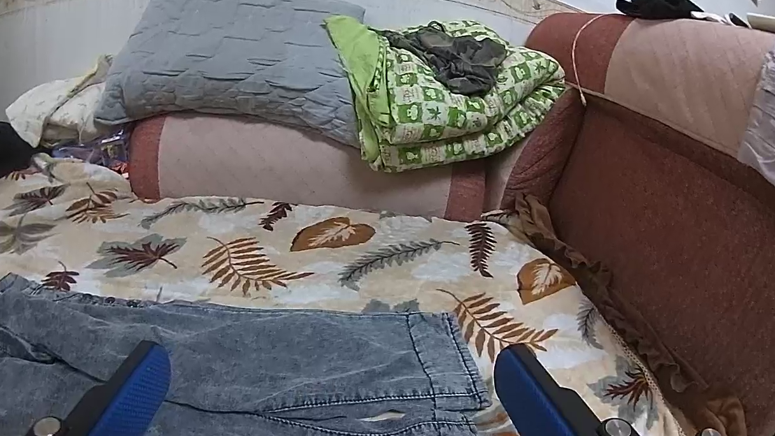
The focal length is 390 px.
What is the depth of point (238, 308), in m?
0.487
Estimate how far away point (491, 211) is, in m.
0.834
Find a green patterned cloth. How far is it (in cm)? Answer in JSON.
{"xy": [412, 123], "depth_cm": 65.5}
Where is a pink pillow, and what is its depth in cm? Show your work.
Pixel: (182, 155)
Opposite edges: (304, 203), (309, 133)
Size in the image = √((309 - 304)² + (203 - 133)²) = 70 px
True size ≈ 14.3 cm
Distance = focal length × true size / size in the image = 390 × 14.3 / 70 = 79.7 cm
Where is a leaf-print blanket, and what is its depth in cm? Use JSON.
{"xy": [69, 224], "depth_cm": 61.8}
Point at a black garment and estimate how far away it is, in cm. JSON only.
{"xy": [465, 62], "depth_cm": 70.3}
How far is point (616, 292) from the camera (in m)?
0.540
